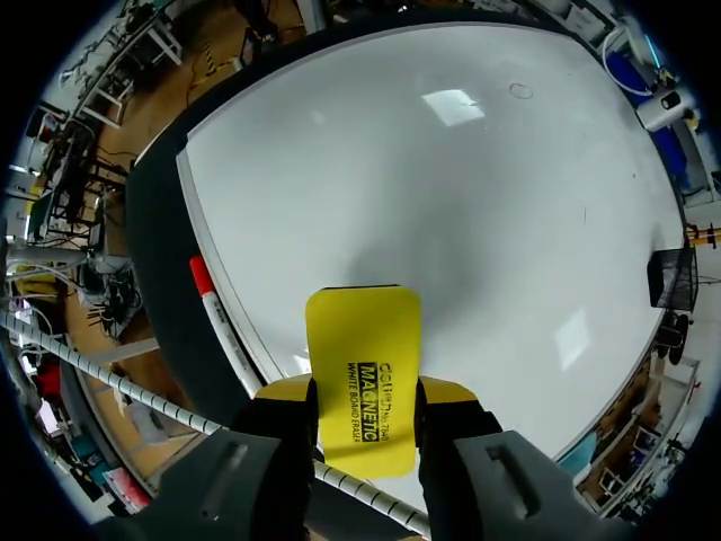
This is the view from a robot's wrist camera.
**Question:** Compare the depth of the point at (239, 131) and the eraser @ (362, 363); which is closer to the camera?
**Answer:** The eraser @ (362, 363)

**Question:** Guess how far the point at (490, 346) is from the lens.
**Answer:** 16.8 cm

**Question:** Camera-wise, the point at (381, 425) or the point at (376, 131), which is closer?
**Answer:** The point at (381, 425)

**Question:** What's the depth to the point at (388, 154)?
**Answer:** 17.4 cm

